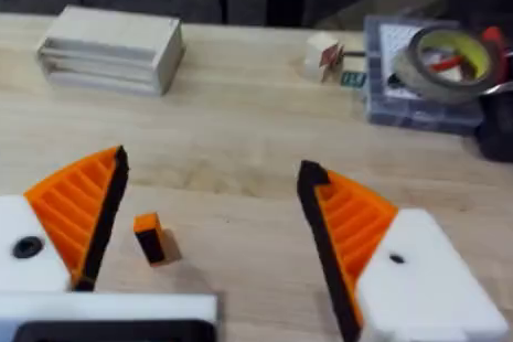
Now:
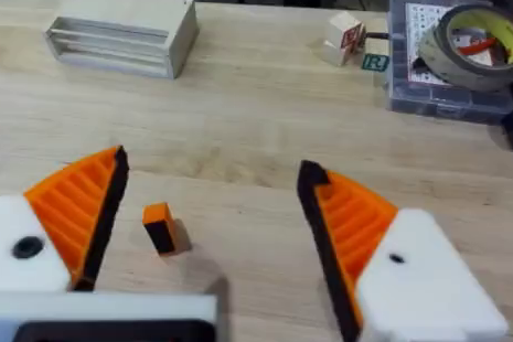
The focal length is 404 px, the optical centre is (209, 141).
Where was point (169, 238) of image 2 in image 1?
[159, 248]
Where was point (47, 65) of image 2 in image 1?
[37, 83]
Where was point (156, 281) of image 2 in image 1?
[146, 291]
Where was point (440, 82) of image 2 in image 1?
[414, 96]
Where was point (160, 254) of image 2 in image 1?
[151, 263]
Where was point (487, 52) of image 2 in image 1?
[455, 68]
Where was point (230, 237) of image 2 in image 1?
[218, 246]
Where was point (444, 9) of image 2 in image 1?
[415, 29]
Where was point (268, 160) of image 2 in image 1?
[254, 172]
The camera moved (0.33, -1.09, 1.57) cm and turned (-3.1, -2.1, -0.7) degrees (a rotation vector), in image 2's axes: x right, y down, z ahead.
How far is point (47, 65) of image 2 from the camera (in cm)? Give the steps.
Match in image 1: (37, 83)
Lens distortion: small
Corrected for the turn = (37, 83) rotated by (3.1, 2.1, 0.7) degrees = (54, 60)
Disparity in x = 54 - 47 = 7 px, too small to triangulate
Depth: about 58.0 cm
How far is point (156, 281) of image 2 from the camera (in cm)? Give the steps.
Match in image 1: (146, 291)
Lens distortion: small
Corrected for the turn = (146, 291) rotated by (3.1, 2.1, 0.7) degrees = (160, 265)
Disparity in y = 265 - 281 = -16 px
Pixels from centre = 265 - 141 = 124 px
Depth = (focal length * move down - pixels from centre * move ahead) / disparity = (404 * (-1.09) - 124 * 1.57) / (-16) = (-440.36 - 194.68) / (-16) = -635.04 / (-16) = 39.7 cm
